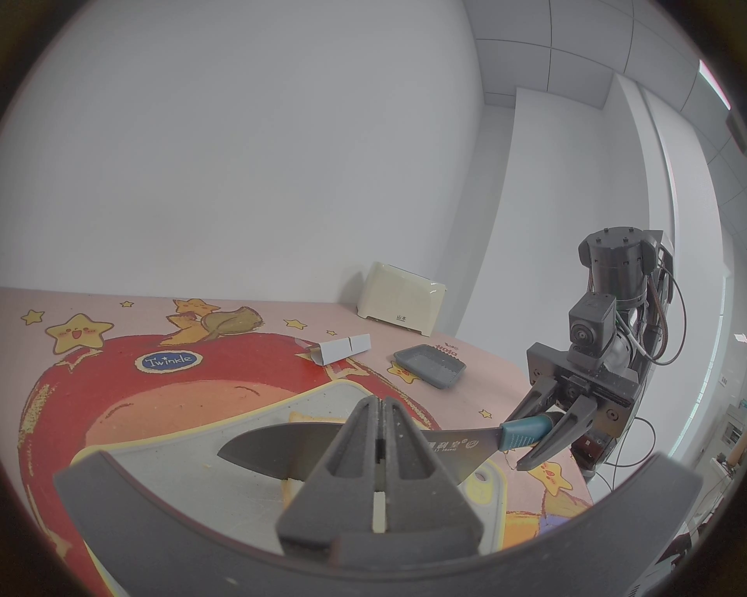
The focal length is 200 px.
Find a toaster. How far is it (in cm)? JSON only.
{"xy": [398, 297], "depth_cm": 57.4}
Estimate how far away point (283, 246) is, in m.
0.402
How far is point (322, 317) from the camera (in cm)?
44.8
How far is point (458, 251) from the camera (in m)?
1.443
